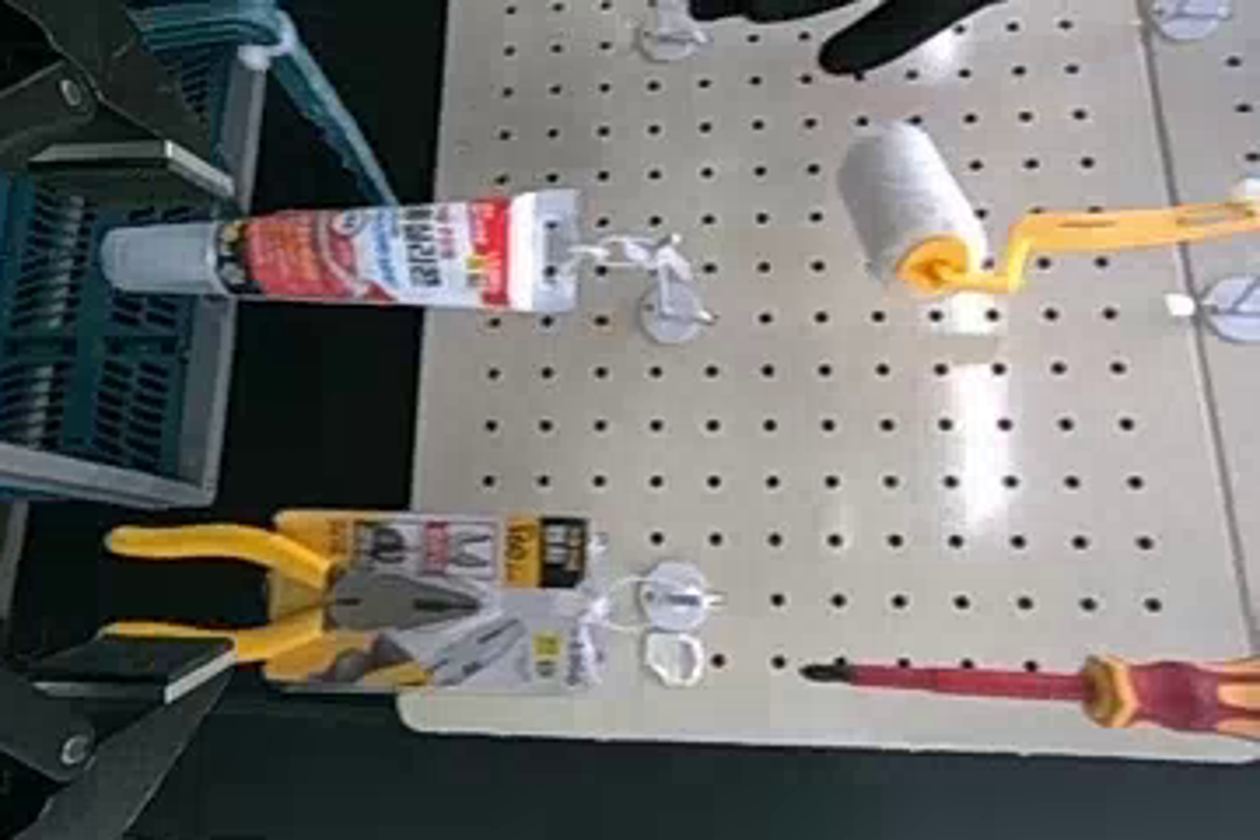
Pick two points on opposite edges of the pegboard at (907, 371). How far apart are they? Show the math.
True span ≈ 39.6 cm
Edge pixels: (426, 355), (1203, 382)
Span in the image = sqrt((1203 - 426)^2 + (382 - 355)^2) = 777 px
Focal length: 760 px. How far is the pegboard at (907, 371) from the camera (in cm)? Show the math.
Depth = focal length * true span / span in the image = 760 * 39.6 / 777 = 38.7 cm
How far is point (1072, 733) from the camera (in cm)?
34.5
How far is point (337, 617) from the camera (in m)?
0.302
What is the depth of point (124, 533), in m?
0.315
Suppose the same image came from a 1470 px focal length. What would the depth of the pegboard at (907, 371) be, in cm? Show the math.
Depth = focal length * true span / span in the image = 1470 * 39.6 / 777 = 74.9 cm
